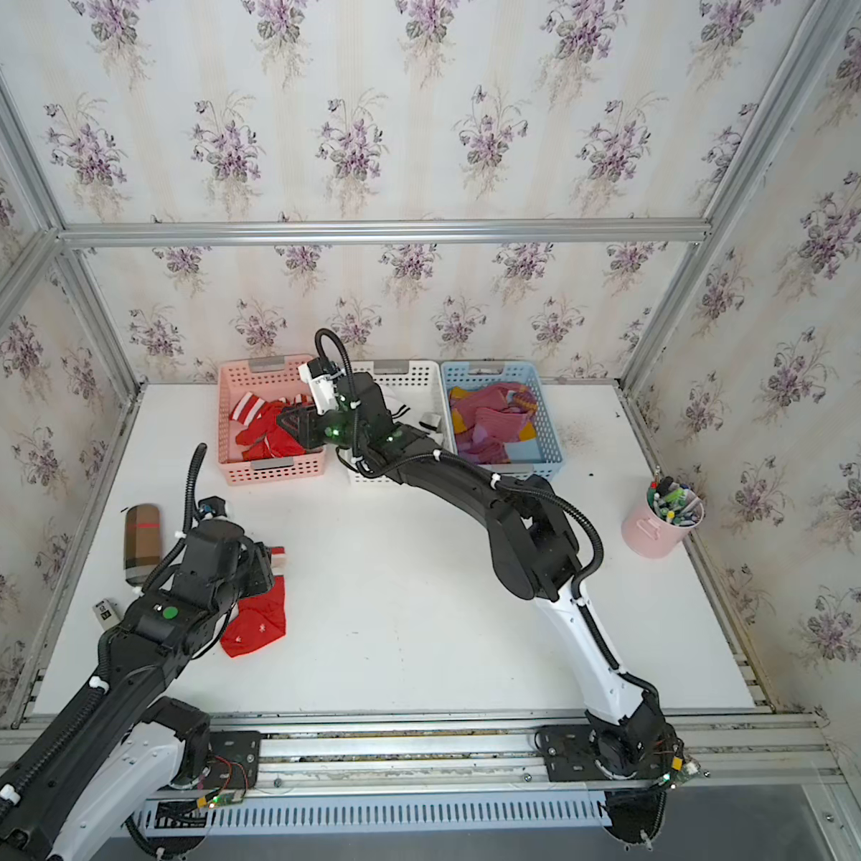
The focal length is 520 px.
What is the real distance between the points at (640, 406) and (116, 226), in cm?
117.6
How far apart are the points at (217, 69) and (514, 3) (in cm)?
44.3
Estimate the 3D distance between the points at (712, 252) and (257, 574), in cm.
99.2
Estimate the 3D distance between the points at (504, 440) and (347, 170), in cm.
59.1
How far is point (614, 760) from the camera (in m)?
0.661
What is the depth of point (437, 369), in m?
1.147
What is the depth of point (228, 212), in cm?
95.8
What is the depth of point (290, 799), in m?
0.716
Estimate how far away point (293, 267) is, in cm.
104.7
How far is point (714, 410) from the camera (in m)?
0.994
